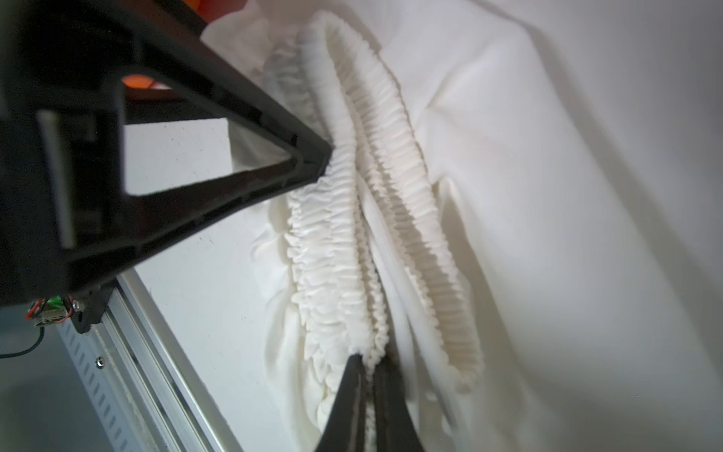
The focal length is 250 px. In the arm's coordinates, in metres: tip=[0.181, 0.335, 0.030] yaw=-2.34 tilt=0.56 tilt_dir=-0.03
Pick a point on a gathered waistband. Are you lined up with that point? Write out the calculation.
Gathered waistband: at (333, 235)
Going straight down, the gripper lands at: (364, 369)
Error right in the image ≈ -0.014 m
Error up in the image ≈ 0.046 m
Image right, in the arm's axes = (cos(yaw), sin(yaw)) = (cos(-2.34), sin(-2.34)) = (-0.696, -0.718)
Image up, in the arm's axes = (-sin(yaw), cos(yaw)) = (0.718, -0.696)
Move = error right × image right + error up × image up = -0.014 × (-0.696, -0.718) + 0.046 × (0.718, -0.696) = (0.043, -0.022) m
Target = tip + move = (0.181, 0.335) + (0.043, -0.022) = (0.224, 0.313) m
Distance to move = √(0.043² + (-0.022)²) = 0.048 m
Lined up (within 0.02 m)? 0.048 ≥ 0.02, so no
